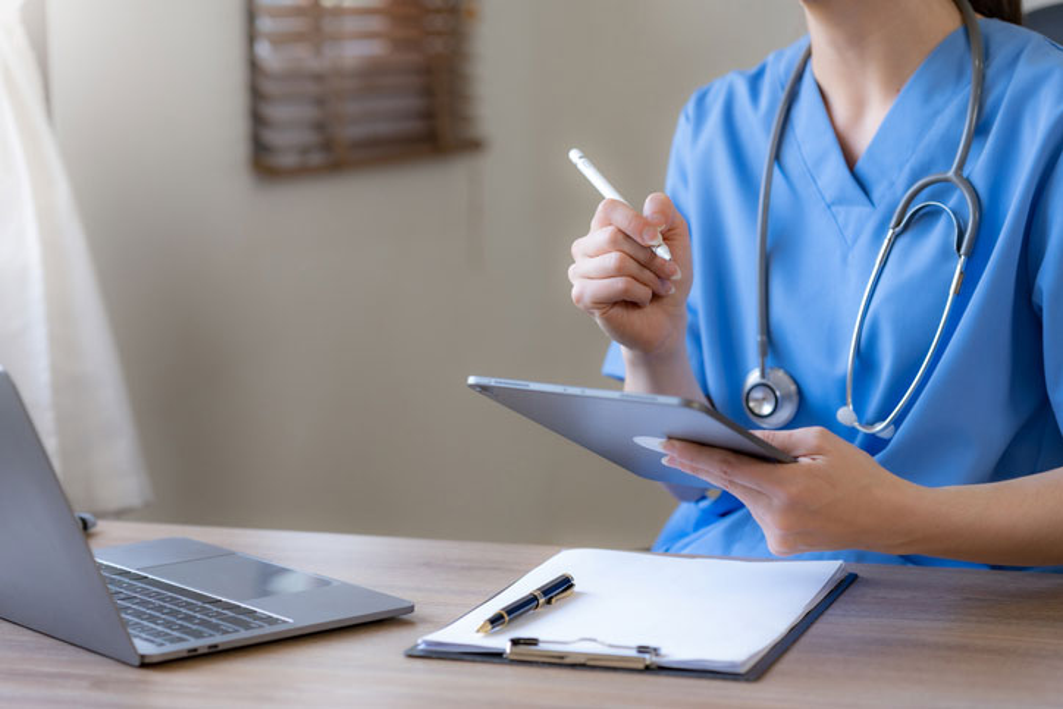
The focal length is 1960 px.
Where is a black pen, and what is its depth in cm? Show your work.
Location: (532, 602)
Opposite edges: (477, 630), (574, 580)
Apparent size = √((574 − 477)² + (630 − 580)²) = 109 px
True size ≈ 7.9 cm
Depth = focal length × true size / apparent size = 1960 × 7.9 / 109 = 142.1 cm
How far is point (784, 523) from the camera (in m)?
1.434
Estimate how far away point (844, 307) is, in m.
1.774
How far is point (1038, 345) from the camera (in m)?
1.707
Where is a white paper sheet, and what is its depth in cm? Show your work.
Location: (659, 605)
Opposite edges: (419, 643), (833, 587)
Apparent size = √((833 − 419)² + (643 − 587)²) = 418 px
True size ≈ 30.2 cm
Depth = focal length × true size / apparent size = 1960 × 30.2 / 418 = 141.6 cm
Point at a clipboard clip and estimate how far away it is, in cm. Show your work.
Location: (582, 656)
Opposite edges: (507, 649), (657, 656)
Apparent size = √((657 − 507)² + (656 − 649)²) = 150 px
True size ≈ 10.0 cm
Depth = focal length × true size / apparent size = 1960 × 10.0 / 150 = 130.7 cm
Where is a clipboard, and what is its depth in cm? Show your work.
Location: (633, 652)
Opposite edges: (408, 656), (853, 582)
Apparent size = √((853 − 408)² + (656 − 582)²) = 451 px
True size ≈ 30.1 cm
Depth = focal length × true size / apparent size = 1960 × 30.1 / 451 = 130.8 cm
